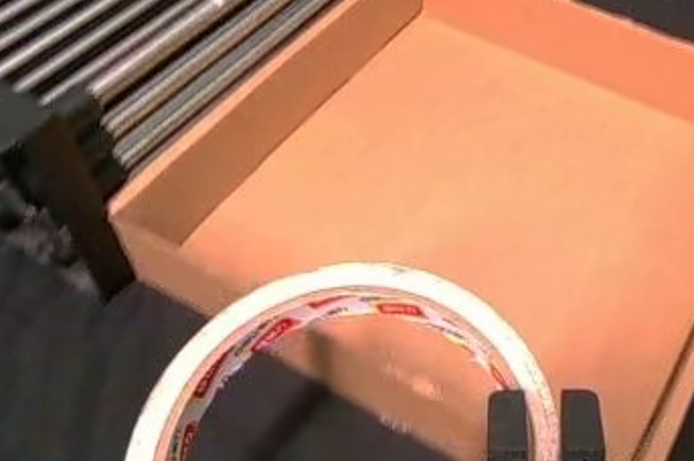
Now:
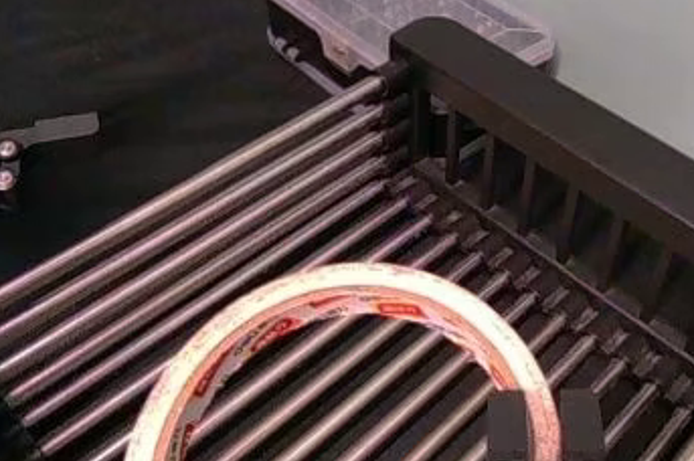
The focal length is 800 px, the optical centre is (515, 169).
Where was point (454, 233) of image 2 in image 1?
out of view
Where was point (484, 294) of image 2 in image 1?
out of view
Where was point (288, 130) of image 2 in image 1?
out of view
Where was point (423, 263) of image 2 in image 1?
out of view
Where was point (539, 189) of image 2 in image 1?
out of view
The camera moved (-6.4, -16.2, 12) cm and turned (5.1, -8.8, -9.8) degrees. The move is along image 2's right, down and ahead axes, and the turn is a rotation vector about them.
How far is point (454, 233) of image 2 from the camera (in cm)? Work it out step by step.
In image 1: out of view, so can't triangulate
Depth by eye: about 36.5 cm
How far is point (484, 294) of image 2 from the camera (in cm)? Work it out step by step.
In image 1: out of view, so can't triangulate
Depth by eye: about 34.2 cm
